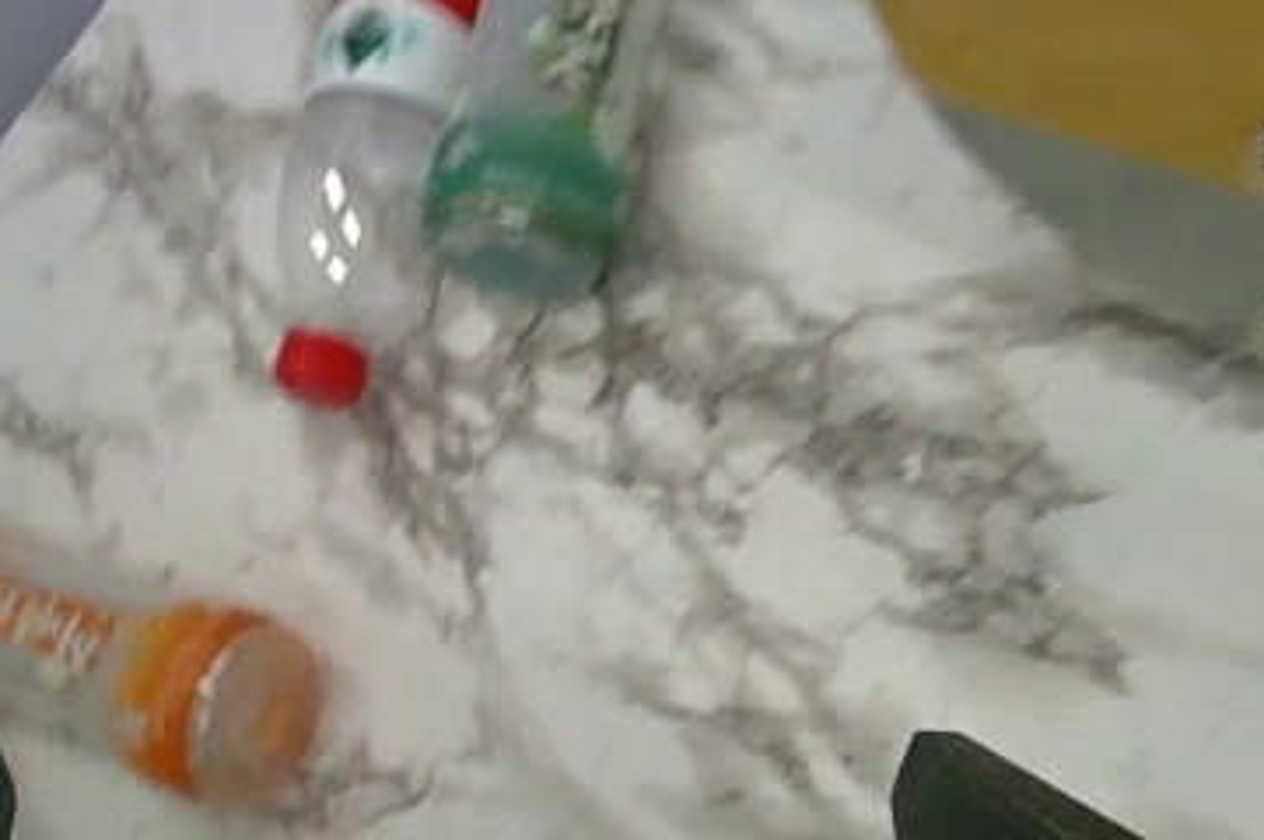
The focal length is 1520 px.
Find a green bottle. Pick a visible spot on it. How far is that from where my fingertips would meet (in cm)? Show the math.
Where the fingertips would meet: at (442, 758), depth ~ 14.9 cm
Green bottle: at (575, 33), depth ~ 49.6 cm
Ahead = object depth - fingertip depth = 49.6 - 14.9 = 34.7 cm
Right of the fingertips ~ 2.8 cm
Down from the fingertips ~ -19.4 cm
Straight-line distance = sqrt(ahead**2 + right**2 + down**2) = sqrt(34.7**2 + 2.8**2 + (-19.4)**2) = 39.9 cm
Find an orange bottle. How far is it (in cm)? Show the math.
Position in the image: (82, 659)
Opposite edges: (65, 739), (117, 579)
Apparent span = sqrt((117 - 65)**2 + (739 - 579)**2) = 168 px
True span ~ 5.5 cm
Depth = focal length * true span / apparent span = 1520 * 5.5 / 168 = 49.8 cm
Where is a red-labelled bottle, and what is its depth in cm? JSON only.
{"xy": [376, 103], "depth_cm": 52.3}
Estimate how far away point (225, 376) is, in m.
0.595
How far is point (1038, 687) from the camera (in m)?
0.420
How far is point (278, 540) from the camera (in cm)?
55.7
